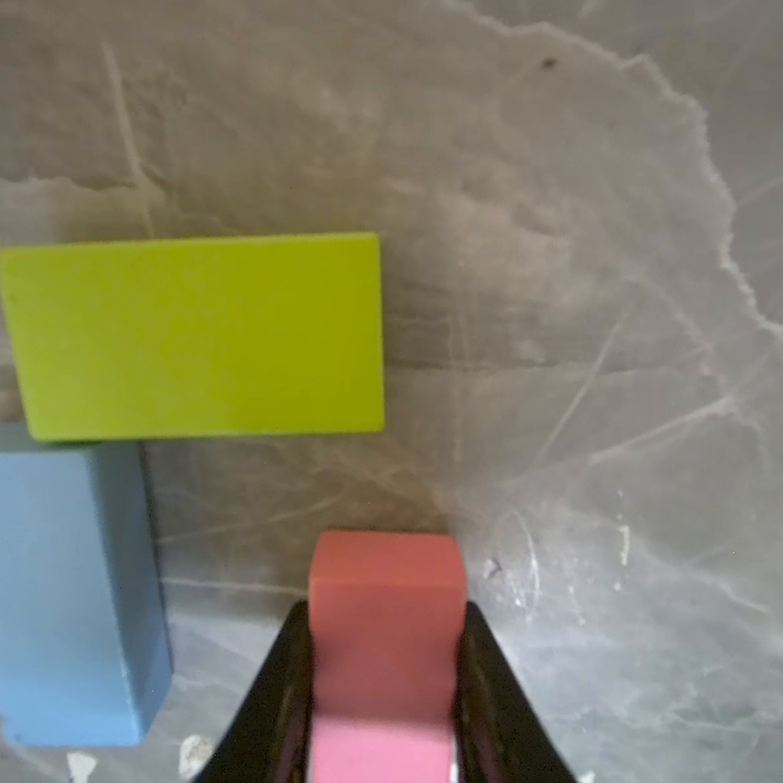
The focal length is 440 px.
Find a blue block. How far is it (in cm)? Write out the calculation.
Location: (51, 582)
Opposite edges: (35, 441), (78, 747)
Size in pixels = sqrt((78 - 35)^2 + (747 - 441)^2) = 309 px
Real size ≈ 6.2 cm
Distance from the camera = focal length * real size / size in pixels = 440 * 6.2 / 309 = 8.8 cm
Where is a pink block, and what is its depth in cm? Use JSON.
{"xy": [387, 582], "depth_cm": 7.9}
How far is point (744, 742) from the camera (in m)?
0.11
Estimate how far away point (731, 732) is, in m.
0.11
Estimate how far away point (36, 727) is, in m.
0.09
